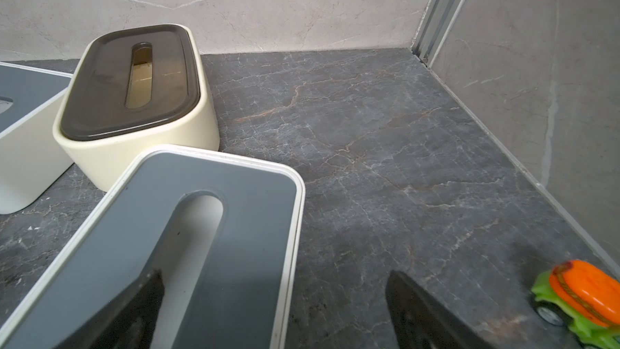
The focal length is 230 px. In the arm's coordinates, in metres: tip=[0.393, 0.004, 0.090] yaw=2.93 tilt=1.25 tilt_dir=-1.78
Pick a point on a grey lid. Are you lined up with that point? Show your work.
Grey lid: pixel (153, 49)
Going straight down, the gripper lands at: (279, 303)
Gap right in the picture: about -0.142 m
Gap up in the picture: about 0.222 m
Picture right, in the arm's axes = (cos(yaw), sin(yaw)) = (cos(2.93), sin(2.93)) = (-0.978, 0.210)
Picture up, in the arm's axes = (-sin(yaw), cos(yaw)) = (-0.210, -0.978)
Move = gap right * picture right + gap up * picture up = -0.142 * (-0.978, 0.210) + 0.222 * (-0.210, -0.978) = (0.092, -0.247) m
Target = tip + move = (0.393, 0.004) + (0.092, -0.247) = (0.485, -0.243) m
Distance to move = sqrt(0.092^2 + (-0.247)^2) = 0.264 m
Lined up (within 0.02 m)? 0.264 >= 0.02, so no
